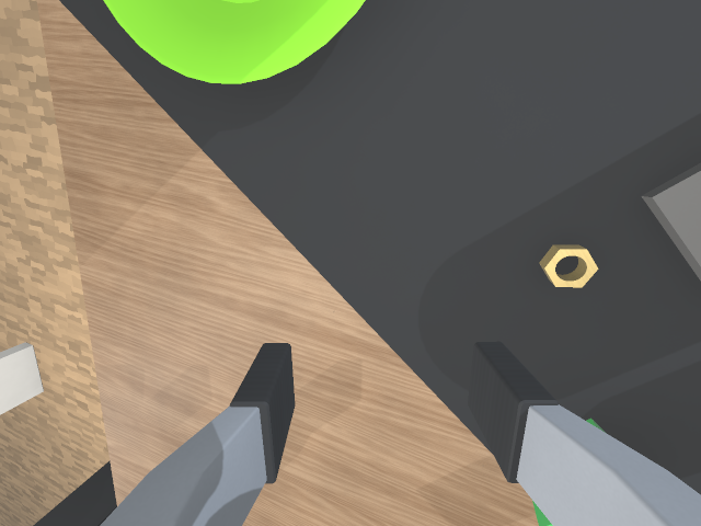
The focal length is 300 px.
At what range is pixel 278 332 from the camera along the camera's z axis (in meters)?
0.19

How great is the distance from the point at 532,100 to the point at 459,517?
0.23 meters

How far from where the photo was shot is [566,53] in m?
0.11

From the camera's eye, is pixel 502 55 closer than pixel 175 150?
Yes

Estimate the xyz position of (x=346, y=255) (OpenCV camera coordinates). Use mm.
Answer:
(-2, -4, 158)

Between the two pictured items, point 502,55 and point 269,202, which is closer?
point 502,55

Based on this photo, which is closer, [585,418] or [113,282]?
[585,418]

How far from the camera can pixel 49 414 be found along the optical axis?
1677mm

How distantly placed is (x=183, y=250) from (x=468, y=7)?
19.3 cm

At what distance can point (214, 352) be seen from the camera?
20.9 cm

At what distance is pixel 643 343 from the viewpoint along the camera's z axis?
0.13m

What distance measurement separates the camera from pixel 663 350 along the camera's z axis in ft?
0.41

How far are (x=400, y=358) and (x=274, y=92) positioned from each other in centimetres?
15.2

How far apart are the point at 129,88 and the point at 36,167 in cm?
148.9

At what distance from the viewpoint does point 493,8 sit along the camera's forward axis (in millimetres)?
112

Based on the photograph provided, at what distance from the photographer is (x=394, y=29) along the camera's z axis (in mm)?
124

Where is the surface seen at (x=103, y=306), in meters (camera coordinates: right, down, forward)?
(-0.192, 0.034, 0.232)
